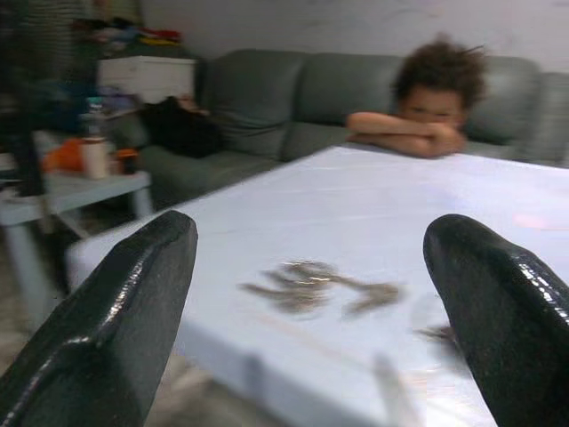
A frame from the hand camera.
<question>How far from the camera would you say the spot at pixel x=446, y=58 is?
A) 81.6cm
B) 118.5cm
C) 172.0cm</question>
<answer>A</answer>
